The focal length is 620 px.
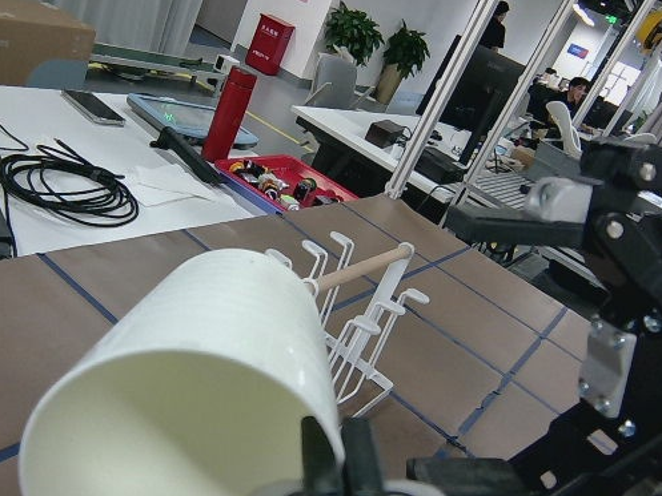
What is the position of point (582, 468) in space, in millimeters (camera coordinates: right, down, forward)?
(90, 79, 229)

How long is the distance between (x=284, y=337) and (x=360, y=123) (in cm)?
239.6

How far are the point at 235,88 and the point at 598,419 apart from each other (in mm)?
1237

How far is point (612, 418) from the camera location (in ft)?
0.73

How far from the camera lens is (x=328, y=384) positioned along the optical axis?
0.15 meters

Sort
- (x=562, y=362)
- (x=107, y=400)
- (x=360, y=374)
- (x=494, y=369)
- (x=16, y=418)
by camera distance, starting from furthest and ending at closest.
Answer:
1. (x=562, y=362)
2. (x=494, y=369)
3. (x=360, y=374)
4. (x=16, y=418)
5. (x=107, y=400)

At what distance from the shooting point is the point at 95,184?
1.07 metres

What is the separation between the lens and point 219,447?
17.6cm

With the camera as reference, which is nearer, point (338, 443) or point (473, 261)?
point (338, 443)

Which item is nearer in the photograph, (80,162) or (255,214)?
(80,162)

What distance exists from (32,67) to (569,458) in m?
3.21

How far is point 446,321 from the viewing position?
102.3 centimetres

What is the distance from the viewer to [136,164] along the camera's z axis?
48.49 inches

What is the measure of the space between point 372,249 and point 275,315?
1012 mm

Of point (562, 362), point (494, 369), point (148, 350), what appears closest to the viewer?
point (148, 350)

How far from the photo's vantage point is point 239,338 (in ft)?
0.43

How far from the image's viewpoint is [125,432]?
0.522ft

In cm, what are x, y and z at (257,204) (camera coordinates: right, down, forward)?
(-15.2, -9.1, 127.3)

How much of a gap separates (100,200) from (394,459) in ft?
2.15

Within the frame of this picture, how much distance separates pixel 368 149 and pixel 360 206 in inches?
33.43

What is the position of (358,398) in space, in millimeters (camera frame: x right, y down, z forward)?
(33, 178, 736)

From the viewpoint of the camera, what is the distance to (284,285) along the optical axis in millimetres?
183

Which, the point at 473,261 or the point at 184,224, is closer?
the point at 184,224
